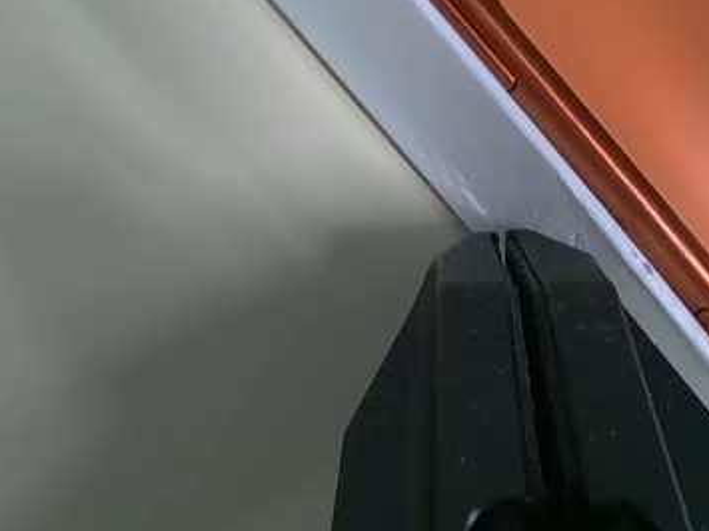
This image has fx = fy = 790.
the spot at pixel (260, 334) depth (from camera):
3.6 in
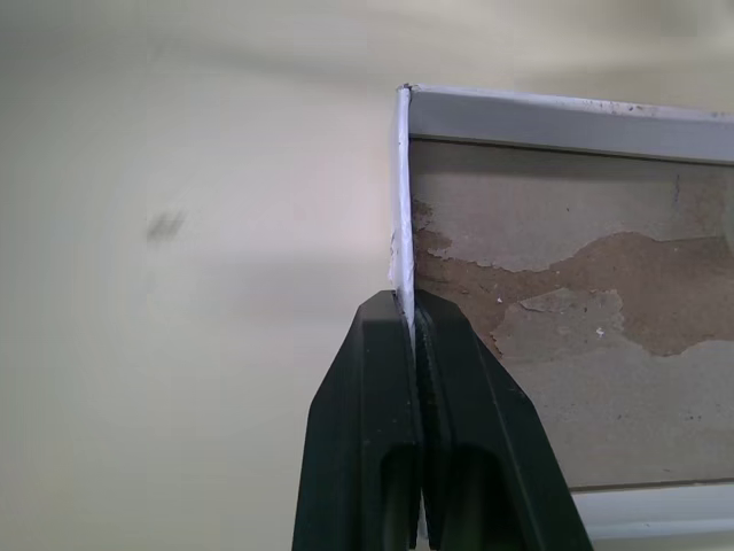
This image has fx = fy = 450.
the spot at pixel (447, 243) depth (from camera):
4.4 in
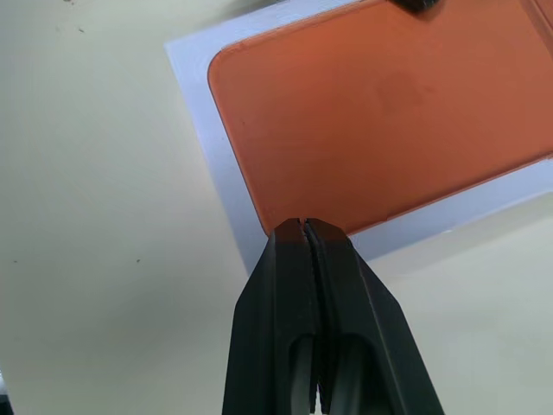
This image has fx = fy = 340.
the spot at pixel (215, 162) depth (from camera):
4.2 in
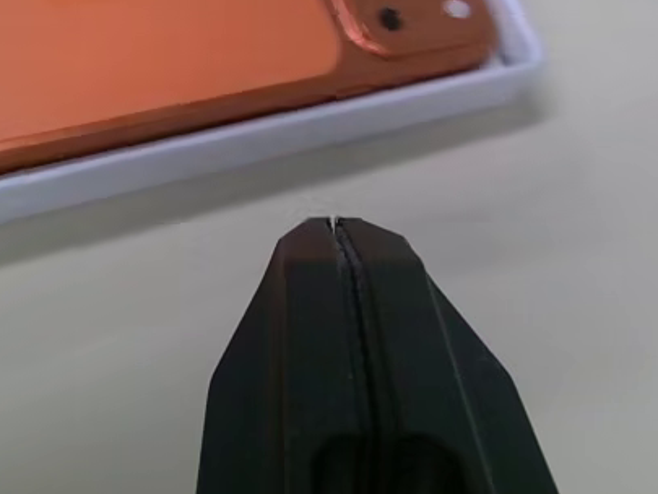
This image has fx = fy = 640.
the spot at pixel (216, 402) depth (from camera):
2.5 in
